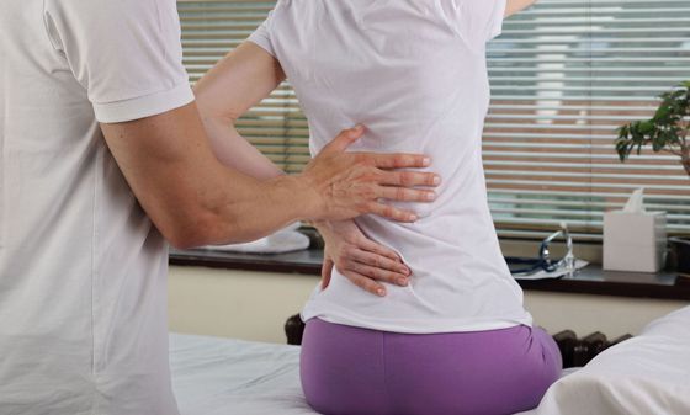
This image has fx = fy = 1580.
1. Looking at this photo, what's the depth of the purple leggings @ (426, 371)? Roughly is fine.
Approximately 2.2 m.
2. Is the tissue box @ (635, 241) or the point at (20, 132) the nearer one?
It's the point at (20, 132).
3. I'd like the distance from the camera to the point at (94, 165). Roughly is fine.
I'd say 1.9 m.
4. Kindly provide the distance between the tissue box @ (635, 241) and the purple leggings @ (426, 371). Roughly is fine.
I get 1.3 m.
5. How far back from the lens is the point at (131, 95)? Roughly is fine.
Roughly 1.8 m from the viewpoint.
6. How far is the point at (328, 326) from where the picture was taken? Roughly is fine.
The point at (328, 326) sits about 2.3 m away.
